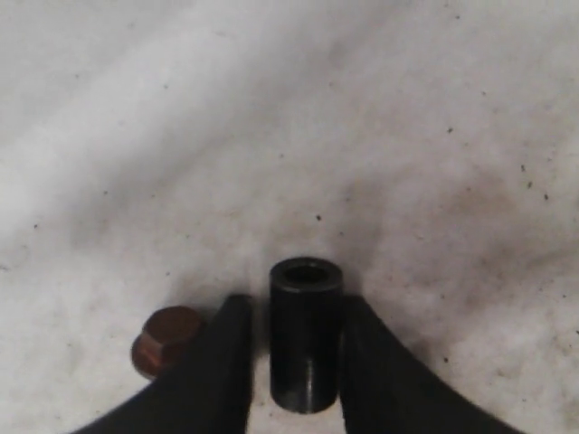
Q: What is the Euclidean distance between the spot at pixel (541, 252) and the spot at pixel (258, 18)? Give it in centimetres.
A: 9.1 cm
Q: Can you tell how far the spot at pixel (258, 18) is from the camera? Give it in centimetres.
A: 9.6 cm
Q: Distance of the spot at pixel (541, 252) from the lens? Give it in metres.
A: 0.116 m
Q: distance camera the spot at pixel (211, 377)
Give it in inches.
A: 3.0 in
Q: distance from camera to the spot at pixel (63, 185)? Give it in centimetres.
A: 10.7 cm
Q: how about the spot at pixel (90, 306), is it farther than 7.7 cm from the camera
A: yep
